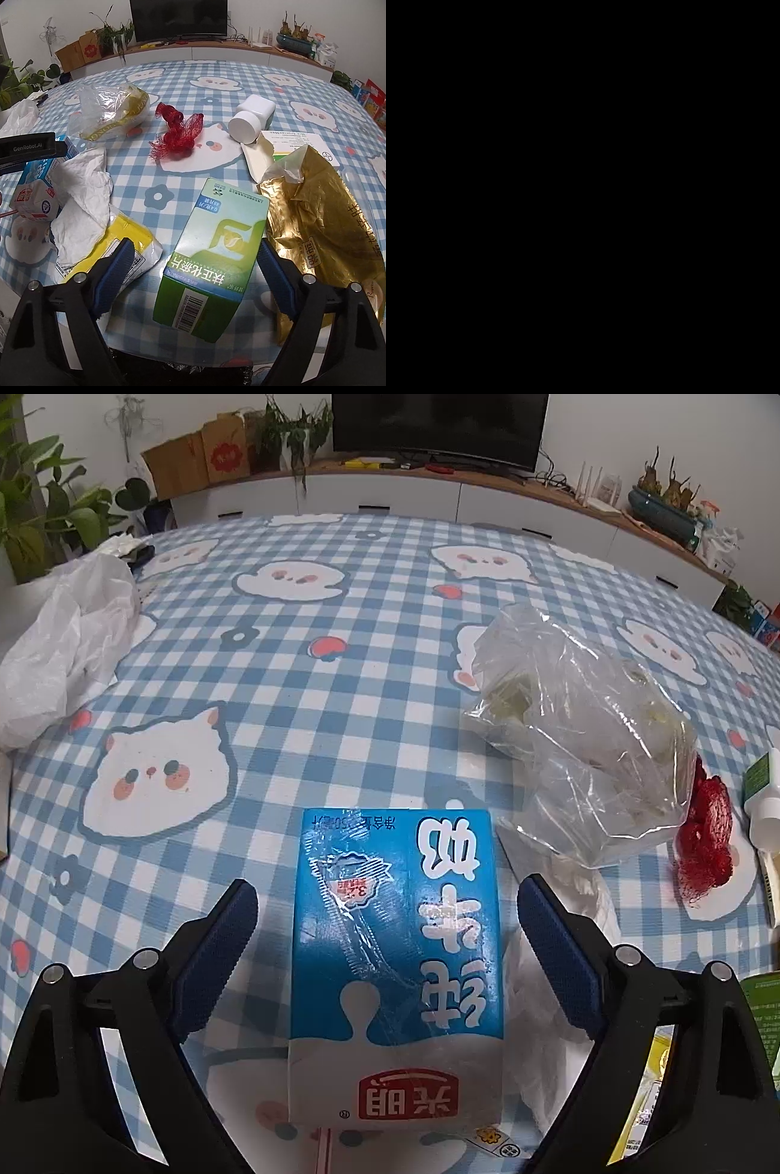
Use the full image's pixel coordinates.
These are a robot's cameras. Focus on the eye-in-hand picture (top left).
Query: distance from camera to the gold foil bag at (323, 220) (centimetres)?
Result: roughly 10.4 centimetres
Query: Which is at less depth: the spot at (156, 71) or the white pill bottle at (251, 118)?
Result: the white pill bottle at (251, 118)
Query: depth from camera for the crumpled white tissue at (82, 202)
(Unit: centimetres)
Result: roughly 15.8 centimetres
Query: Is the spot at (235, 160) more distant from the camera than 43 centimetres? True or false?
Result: false
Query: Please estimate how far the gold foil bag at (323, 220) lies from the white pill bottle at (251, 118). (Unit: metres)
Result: roughly 0.135 metres
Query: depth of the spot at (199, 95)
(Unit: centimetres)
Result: roughly 29.3 centimetres
